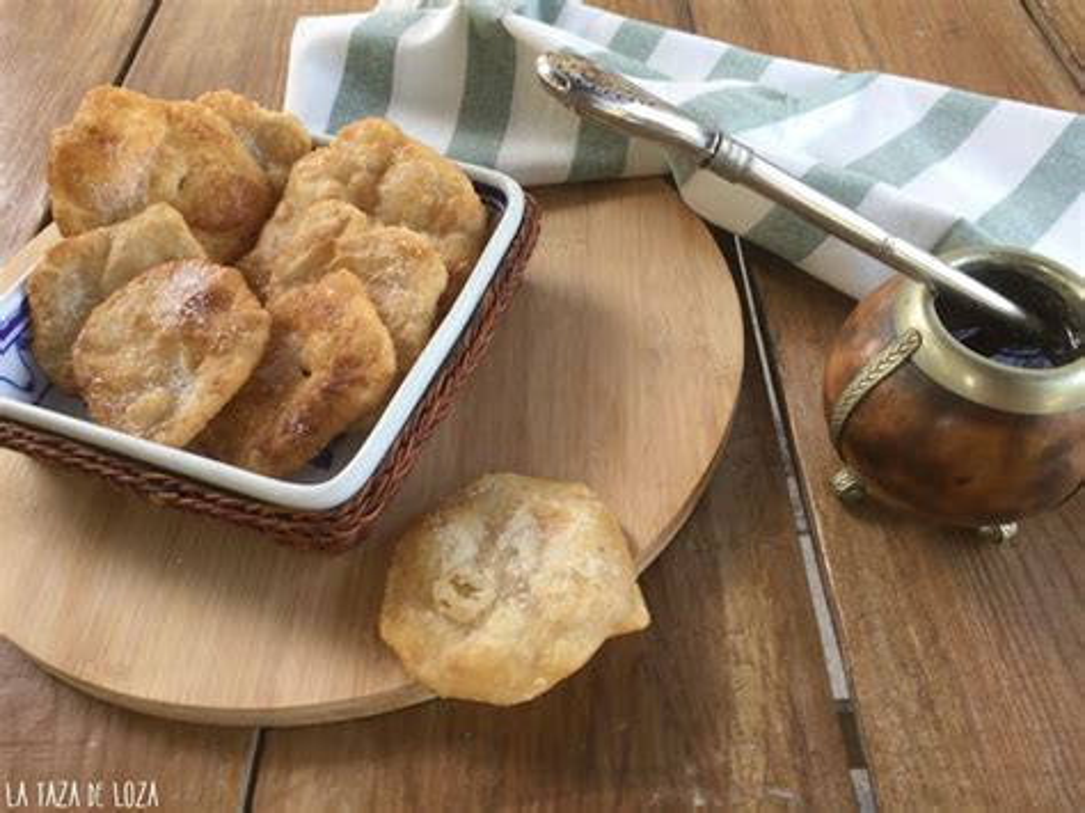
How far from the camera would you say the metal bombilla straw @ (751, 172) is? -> 41.1 cm
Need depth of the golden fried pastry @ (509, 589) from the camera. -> 39.5 cm
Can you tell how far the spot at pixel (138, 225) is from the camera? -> 43.8 cm
